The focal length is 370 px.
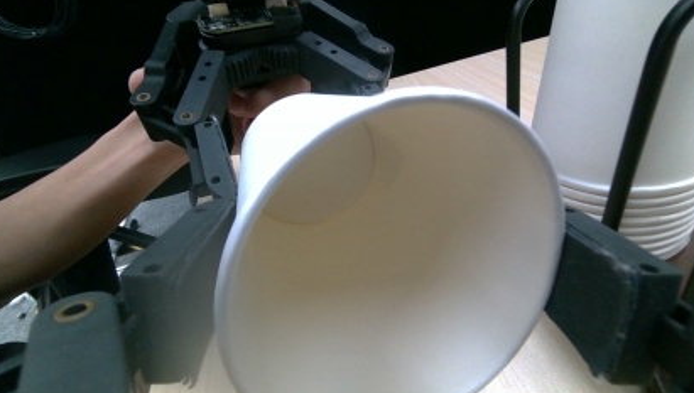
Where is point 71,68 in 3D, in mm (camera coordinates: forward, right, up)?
(776, -587, 274)

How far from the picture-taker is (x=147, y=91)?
5.55 inches

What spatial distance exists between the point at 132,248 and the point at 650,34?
1314 mm

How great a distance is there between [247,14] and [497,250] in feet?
0.53

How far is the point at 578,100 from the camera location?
14.6cm

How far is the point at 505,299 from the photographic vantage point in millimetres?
87

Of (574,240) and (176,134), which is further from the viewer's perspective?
(176,134)

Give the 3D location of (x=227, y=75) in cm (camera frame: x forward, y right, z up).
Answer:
(16.7, -5.5, 5.5)

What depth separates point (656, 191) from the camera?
144 millimetres

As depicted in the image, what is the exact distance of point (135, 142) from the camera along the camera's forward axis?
269mm

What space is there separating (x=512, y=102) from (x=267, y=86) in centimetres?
12.5

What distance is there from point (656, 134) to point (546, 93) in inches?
1.76

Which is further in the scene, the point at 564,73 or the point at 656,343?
the point at 564,73

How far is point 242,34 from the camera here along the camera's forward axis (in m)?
0.17

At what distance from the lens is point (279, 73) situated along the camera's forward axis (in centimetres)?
18.5

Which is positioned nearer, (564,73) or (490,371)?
(490,371)

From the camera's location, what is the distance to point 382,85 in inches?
6.32
